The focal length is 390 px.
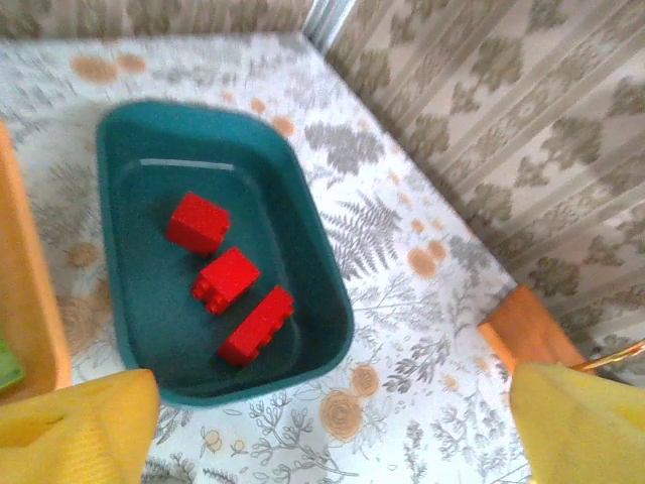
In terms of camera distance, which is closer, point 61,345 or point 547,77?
point 61,345

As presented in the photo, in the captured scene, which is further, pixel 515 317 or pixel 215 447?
pixel 515 317

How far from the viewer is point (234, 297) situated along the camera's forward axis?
12.12 inches

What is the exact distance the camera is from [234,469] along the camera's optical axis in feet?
0.89

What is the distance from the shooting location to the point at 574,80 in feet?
1.52

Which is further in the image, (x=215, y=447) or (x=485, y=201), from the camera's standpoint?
(x=485, y=201)

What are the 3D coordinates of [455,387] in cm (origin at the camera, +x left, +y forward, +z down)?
(-13.3, 40.2, 14.9)

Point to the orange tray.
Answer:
(30,303)

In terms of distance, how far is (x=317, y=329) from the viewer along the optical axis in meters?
0.33

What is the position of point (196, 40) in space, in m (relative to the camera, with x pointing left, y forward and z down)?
(0.164, 0.491, -0.254)

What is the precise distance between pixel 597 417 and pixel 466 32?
0.57 metres

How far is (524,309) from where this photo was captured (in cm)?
49.9

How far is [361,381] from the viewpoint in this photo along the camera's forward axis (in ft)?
1.16

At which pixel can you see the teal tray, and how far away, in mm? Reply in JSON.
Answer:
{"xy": [323, 282], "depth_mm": 327}

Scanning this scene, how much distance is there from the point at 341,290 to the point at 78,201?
0.734 ft

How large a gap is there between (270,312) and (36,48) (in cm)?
33.9

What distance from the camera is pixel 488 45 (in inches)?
20.14

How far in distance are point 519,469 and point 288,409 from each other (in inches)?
9.97

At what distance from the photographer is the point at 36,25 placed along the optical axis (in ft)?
1.25
